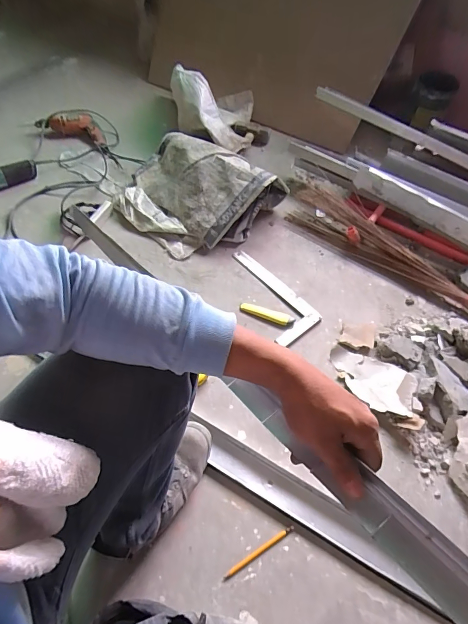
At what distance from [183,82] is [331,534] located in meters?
1.53

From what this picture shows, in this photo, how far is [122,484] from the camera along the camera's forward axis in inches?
16.58

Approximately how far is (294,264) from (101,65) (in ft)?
5.57

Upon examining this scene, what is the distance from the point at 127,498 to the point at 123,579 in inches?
9.92

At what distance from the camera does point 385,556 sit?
683 millimetres

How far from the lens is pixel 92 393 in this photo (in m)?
0.41

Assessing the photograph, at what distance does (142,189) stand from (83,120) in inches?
18.79

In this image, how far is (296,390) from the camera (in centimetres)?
34.3

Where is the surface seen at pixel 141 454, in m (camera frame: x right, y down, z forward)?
(-0.108, 0.167, 0.417)

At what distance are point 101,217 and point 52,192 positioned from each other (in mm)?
193

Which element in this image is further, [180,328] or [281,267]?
[281,267]

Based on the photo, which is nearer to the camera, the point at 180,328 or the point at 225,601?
the point at 180,328

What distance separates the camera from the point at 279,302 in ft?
3.54

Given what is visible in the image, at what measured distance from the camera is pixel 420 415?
845mm

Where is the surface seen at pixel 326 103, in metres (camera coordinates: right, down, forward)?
(0.353, -0.786, 1.491)

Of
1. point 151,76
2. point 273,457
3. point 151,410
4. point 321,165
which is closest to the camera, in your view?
point 151,410

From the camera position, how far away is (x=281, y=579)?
660 mm

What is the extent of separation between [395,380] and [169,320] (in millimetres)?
723

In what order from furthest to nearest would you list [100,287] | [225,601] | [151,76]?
[151,76], [225,601], [100,287]

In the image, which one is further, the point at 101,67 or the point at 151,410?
the point at 101,67

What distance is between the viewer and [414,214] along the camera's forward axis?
3.954 ft

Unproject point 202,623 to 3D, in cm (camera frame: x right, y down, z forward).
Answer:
(-5.1, 50.4, 55.4)

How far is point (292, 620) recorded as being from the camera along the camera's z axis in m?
0.62
